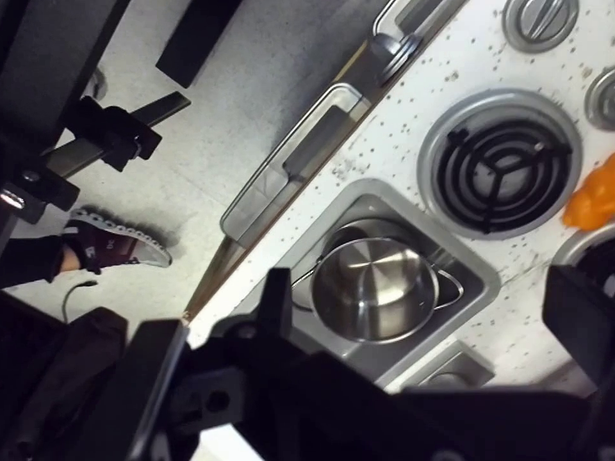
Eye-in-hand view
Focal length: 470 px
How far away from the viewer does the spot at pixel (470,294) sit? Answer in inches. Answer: 17.7 in
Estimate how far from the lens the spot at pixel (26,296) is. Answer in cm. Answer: 124.5 cm
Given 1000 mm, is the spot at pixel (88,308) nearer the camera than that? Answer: no
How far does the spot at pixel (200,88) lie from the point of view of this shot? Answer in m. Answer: 0.982 m
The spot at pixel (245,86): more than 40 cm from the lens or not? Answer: yes
